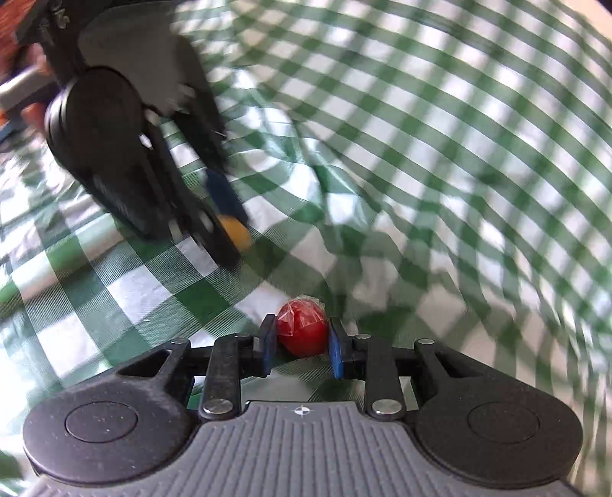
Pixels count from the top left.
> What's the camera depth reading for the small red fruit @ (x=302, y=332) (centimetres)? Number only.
12.1
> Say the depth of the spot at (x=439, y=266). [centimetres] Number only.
20.8
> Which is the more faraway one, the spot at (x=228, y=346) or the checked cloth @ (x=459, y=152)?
checked cloth @ (x=459, y=152)
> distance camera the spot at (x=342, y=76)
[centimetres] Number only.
33.7
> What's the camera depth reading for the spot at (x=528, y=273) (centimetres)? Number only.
25.8
